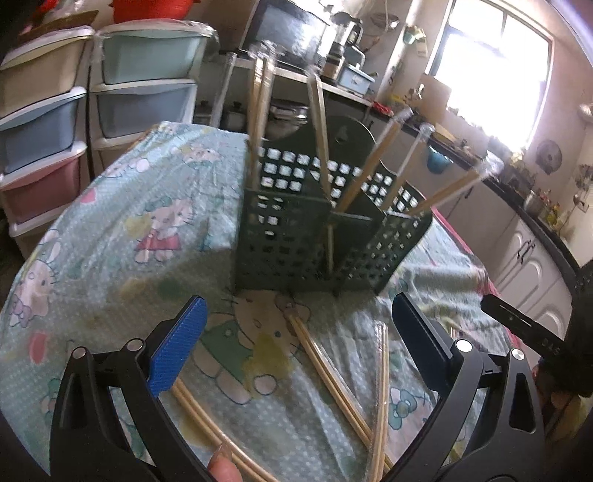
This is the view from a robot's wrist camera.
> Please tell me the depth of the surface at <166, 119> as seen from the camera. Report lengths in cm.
about 54.0 centimeters
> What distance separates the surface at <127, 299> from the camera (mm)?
about 153 millimeters
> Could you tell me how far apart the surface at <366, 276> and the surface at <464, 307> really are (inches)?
about 8.2 inches
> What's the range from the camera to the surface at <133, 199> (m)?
about 0.248 meters
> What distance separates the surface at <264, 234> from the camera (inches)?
about 6.6 inches
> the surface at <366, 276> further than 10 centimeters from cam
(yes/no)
yes
